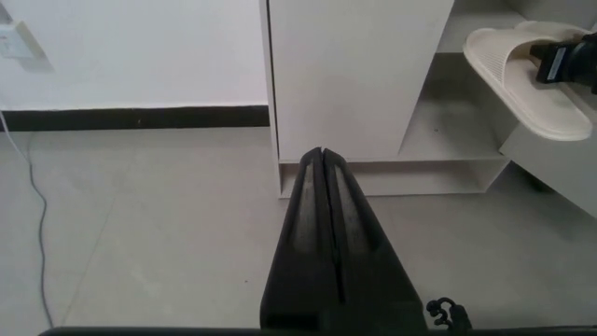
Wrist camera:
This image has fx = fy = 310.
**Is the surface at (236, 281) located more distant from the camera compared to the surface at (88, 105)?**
No

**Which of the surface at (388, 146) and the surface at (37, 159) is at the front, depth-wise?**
The surface at (388, 146)

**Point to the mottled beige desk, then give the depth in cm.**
No mottled beige desk in this image

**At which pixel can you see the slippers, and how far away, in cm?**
(518, 98), 39.7 centimeters

